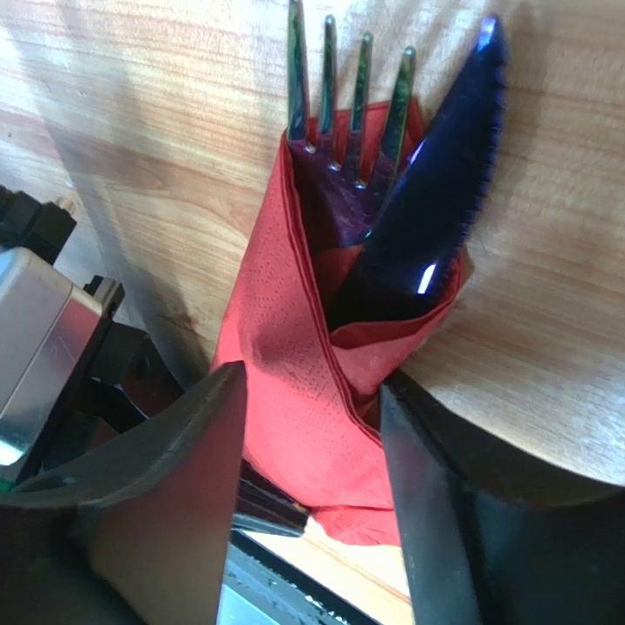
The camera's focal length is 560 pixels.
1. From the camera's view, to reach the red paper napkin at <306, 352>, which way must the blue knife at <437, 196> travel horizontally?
left
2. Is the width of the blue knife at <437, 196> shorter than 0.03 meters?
yes
